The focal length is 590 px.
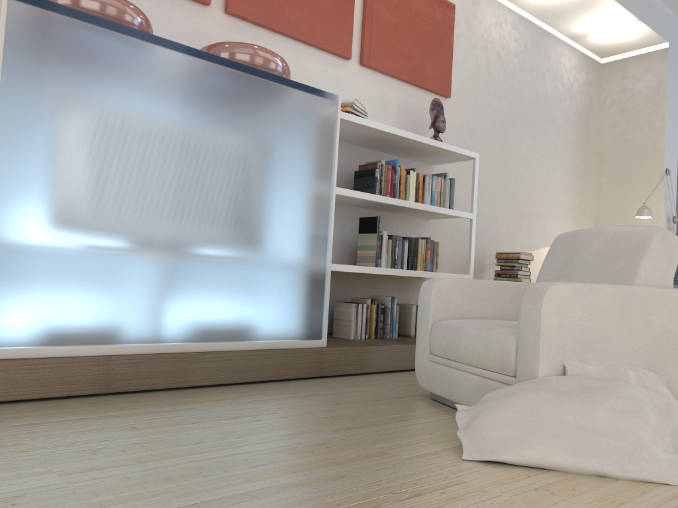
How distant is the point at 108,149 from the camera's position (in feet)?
8.02

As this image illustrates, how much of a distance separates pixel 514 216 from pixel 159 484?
4.72 m

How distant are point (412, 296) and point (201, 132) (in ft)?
8.05

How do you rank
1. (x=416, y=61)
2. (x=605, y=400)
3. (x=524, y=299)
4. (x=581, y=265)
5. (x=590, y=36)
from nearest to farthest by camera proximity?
(x=605, y=400), (x=524, y=299), (x=581, y=265), (x=416, y=61), (x=590, y=36)

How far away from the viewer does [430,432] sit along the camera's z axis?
7.02 feet

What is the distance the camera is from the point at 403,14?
4.52 m

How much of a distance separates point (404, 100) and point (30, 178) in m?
3.02

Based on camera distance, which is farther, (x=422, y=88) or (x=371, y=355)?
(x=422, y=88)

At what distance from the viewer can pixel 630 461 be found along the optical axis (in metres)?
1.73

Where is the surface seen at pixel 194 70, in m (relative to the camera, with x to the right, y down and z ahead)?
(-0.66, -0.84, 2.69)

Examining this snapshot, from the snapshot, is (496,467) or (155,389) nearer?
(496,467)

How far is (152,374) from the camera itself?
2.54 m

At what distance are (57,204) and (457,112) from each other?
358 centimetres

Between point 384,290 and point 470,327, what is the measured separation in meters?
2.01

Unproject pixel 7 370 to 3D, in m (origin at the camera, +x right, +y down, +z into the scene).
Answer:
(-1.23, 0.43, 2.18)

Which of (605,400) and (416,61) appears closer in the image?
(605,400)

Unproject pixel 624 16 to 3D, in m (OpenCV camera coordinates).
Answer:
(2.76, -2.29, 5.67)

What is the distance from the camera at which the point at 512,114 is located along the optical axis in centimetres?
555

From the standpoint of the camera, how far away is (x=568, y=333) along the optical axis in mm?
2087

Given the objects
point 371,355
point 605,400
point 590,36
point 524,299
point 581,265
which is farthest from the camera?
point 590,36

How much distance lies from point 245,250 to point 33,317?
3.21 feet

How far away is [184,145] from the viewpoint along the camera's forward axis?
266 cm

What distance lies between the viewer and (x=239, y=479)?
60.0 inches
